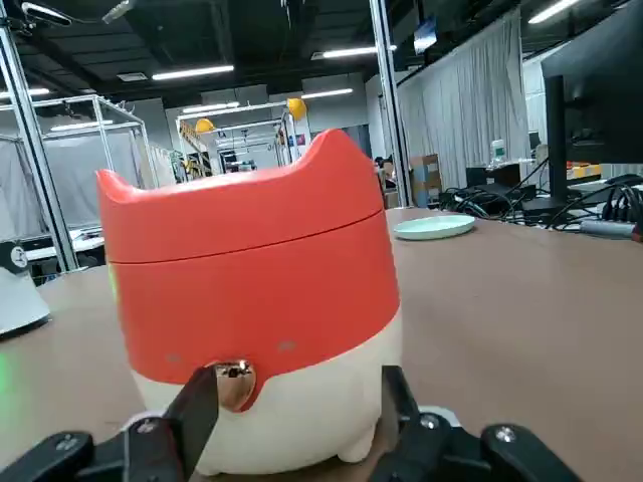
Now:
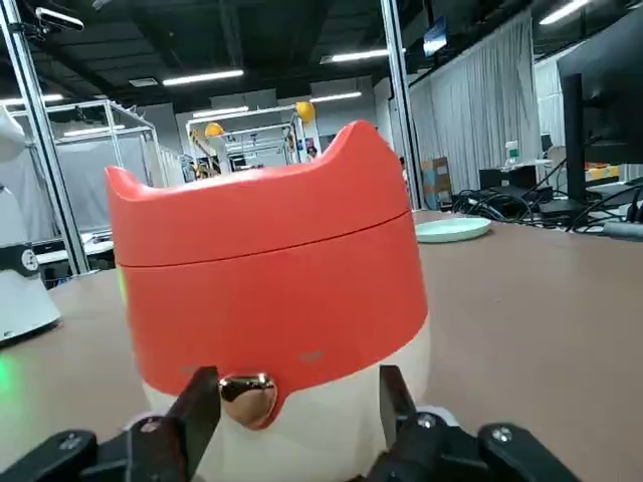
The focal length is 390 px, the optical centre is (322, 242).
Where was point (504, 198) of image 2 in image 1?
[489, 196]
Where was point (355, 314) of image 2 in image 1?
[329, 307]
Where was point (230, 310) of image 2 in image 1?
[214, 303]
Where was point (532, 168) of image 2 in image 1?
[517, 166]
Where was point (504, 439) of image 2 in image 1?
on the gripper
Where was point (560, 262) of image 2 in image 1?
[537, 259]
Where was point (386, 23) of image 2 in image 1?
[374, 22]
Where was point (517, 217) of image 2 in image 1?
[501, 215]
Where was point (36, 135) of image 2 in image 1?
[23, 129]
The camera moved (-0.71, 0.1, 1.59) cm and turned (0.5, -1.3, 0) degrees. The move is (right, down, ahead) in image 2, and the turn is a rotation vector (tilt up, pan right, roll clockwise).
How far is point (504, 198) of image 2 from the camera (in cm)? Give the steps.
Same point in image 1: (489, 196)
Lens distortion: small
Without the rotation = (489, 196) rotated by (-0.5, 1.3, 0) degrees = (499, 199)
Shift in x = 499 - 504 = -5 px, too small to triangulate
Depth ≈ 100.8 cm
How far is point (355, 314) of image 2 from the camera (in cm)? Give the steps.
Same point in image 1: (329, 307)
Lens distortion: small
Without the rotation = (329, 307) rotated by (-0.5, 1.3, 0) degrees = (338, 311)
Shift in x = 338 - 355 = -17 px
Pixels from centre = 338 - 322 = 16 px
Depth = (focal length · move right - pixels from centre · move ahead) / shift = (390 · (-0.71) - 16 · 1.59) / (-17) = (-276.9 - 25.44) / (-17) = -302.34 / (-17) = 17.8 cm
